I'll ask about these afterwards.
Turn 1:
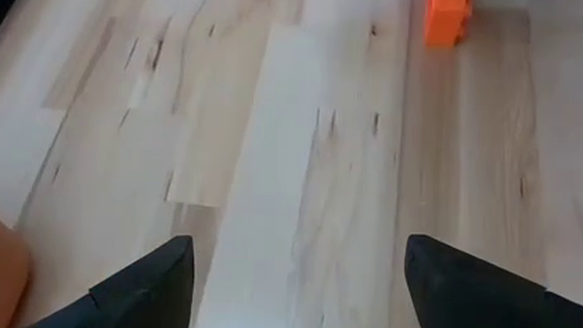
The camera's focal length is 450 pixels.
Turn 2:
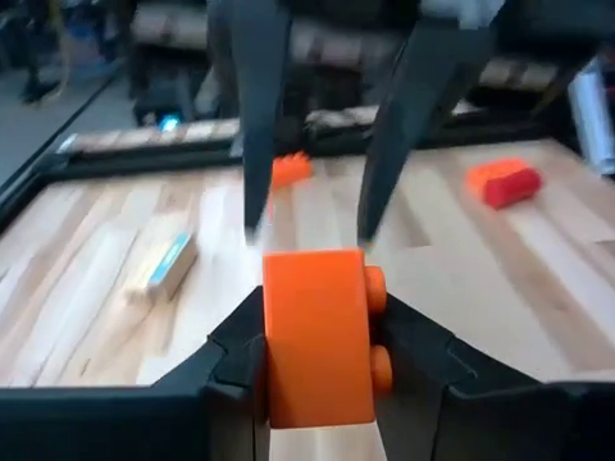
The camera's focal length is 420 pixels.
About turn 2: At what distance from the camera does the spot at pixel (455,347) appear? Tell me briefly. 7.2 cm or so.
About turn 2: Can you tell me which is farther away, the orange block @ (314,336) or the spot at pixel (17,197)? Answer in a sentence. The spot at pixel (17,197) is more distant.
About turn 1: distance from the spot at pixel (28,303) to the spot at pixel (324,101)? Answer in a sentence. I get 21.9 cm.
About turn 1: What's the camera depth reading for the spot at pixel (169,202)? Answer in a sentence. It's roughly 27.1 cm from the lens.
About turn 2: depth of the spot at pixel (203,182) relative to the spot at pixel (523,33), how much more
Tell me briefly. 40.5 cm.
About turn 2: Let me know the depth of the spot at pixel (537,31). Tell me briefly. Roughly 14.8 cm from the viewpoint.
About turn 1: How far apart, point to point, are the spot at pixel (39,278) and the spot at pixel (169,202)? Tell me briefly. approx 8.9 cm
